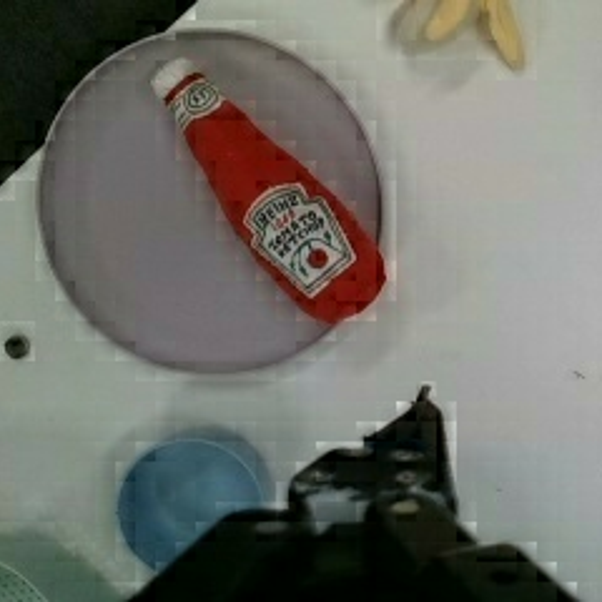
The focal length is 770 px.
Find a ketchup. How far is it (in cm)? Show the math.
Position in the image: (274, 209)
Endpoints: (153, 87), (368, 302)
Size in pixels = √((368 − 153)² + (302 − 87)²) = 304 px
Actual size ≈ 20.7 cm
Depth = focal length × actual size ÷ size in pixels = 770 × 20.7 ÷ 304 = 52.4 cm
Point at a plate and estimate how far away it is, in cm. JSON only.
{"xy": [106, 252], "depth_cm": 52.5}
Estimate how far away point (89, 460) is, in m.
0.545
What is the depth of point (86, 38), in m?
1.298
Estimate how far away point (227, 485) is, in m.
0.542
